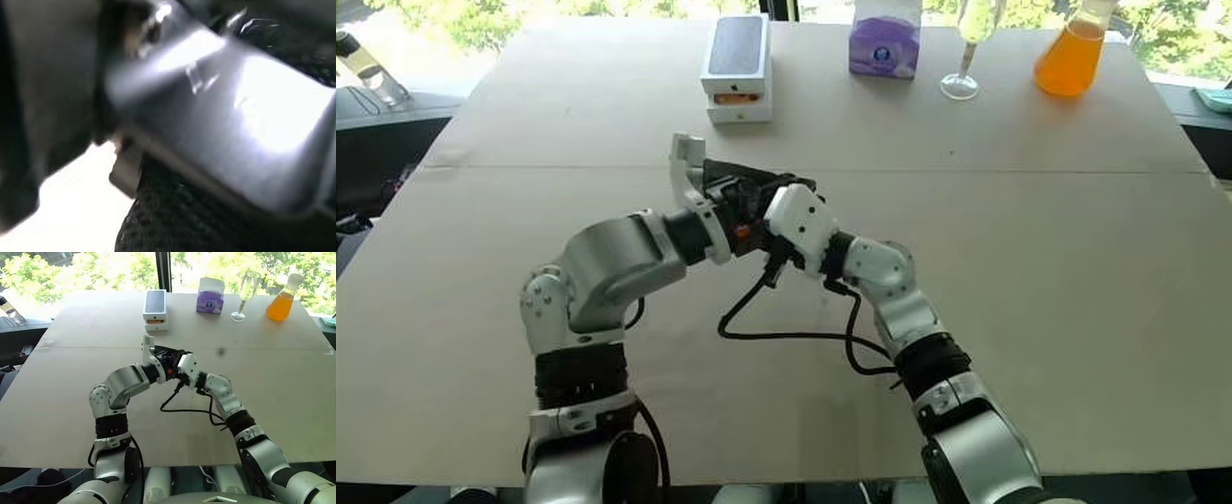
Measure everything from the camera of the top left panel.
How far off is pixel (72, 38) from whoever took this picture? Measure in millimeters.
About 74 millimeters.
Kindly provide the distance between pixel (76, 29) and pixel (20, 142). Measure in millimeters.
I'd say 39 millimeters.
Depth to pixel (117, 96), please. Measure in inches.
It's 3.0 inches away.
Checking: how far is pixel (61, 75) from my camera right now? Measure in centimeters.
The depth is 8.0 centimeters.
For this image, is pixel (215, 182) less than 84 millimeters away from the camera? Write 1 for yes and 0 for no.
1
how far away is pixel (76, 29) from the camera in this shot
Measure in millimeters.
It's about 73 millimeters away.
